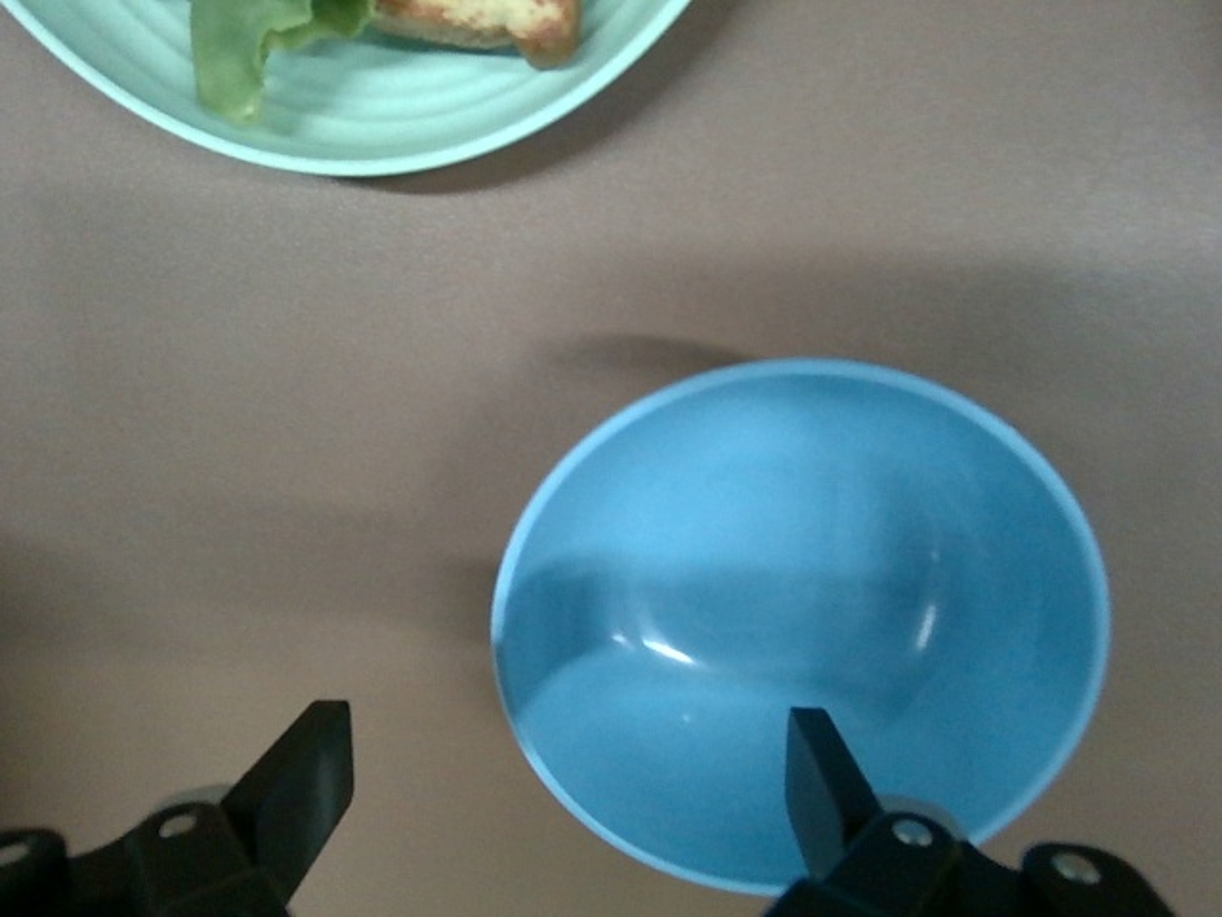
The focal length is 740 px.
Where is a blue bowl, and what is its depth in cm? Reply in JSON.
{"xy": [802, 612], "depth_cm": 21.5}
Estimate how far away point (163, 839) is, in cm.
10.1
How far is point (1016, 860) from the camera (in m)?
0.242
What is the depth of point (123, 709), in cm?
25.4
